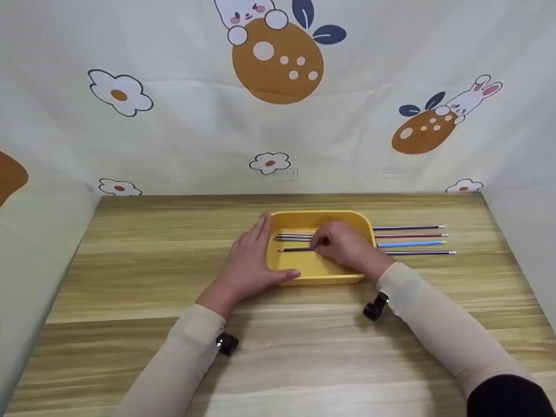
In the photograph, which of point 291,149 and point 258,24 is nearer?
point 258,24

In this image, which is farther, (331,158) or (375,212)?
(375,212)

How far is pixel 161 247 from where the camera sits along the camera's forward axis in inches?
28.12

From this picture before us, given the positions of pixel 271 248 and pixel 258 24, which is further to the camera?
pixel 271 248

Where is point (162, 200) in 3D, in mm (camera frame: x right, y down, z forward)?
(-282, -20, 788)

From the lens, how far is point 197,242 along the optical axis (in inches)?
28.09

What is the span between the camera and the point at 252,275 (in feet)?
1.846

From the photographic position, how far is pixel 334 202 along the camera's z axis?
77.2 cm

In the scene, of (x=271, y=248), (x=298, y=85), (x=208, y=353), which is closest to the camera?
(x=298, y=85)

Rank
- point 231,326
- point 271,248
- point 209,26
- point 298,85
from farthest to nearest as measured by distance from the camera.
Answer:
point 271,248
point 231,326
point 298,85
point 209,26

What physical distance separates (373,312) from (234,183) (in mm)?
425

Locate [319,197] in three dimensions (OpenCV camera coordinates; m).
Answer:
(0.108, -0.028, 0.777)

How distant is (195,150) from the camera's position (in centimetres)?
61.2

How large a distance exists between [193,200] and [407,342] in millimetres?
580

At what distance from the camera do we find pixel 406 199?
77.8 centimetres

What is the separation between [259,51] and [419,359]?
0.592 metres

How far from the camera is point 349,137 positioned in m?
0.600

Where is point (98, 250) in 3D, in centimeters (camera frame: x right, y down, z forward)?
(-39.3, 9.2, 72.0)

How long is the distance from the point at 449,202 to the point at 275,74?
0.592 metres

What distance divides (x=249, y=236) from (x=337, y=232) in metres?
0.181

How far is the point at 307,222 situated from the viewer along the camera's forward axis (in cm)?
69.5

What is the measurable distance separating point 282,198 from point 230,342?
360 mm

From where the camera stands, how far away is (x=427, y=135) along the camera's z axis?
1.921 feet
